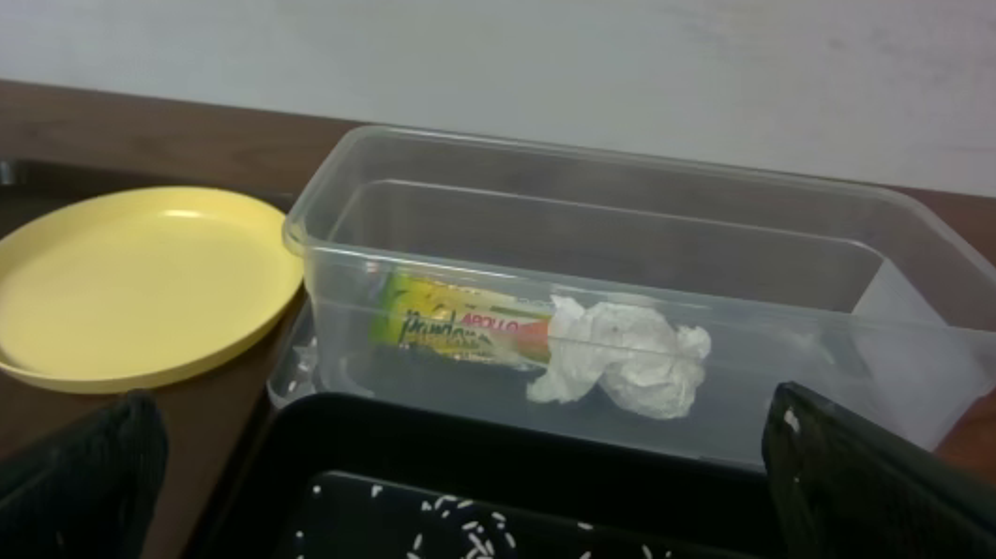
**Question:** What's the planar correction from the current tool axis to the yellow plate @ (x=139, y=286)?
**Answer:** Left 7.5 inches; down 4.6 inches

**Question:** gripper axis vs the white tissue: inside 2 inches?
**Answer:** No

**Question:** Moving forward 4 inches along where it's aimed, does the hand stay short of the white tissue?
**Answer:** Yes

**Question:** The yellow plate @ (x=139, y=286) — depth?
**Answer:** 14.4 inches

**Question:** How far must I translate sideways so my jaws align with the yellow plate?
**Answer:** Left 7.5 inches

